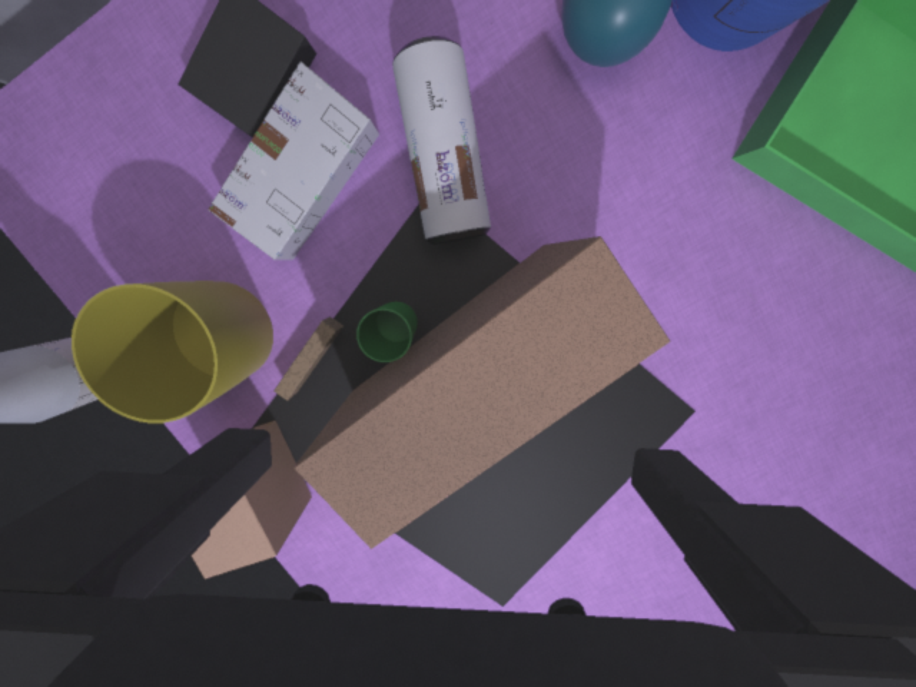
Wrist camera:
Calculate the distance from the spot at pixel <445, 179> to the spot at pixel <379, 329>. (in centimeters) 14 cm
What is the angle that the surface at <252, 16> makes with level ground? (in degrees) 0°
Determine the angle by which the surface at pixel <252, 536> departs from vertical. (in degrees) 90°
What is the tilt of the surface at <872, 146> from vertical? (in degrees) 90°
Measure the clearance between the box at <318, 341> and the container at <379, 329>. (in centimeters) 3 cm
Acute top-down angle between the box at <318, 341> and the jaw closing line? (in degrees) 55°
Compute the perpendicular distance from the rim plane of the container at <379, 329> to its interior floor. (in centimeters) 6 cm
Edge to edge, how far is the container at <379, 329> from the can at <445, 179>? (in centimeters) 6 cm
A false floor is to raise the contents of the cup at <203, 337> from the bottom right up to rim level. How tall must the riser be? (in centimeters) 9 cm
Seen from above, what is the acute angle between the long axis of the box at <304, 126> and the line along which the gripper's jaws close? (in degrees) 54°
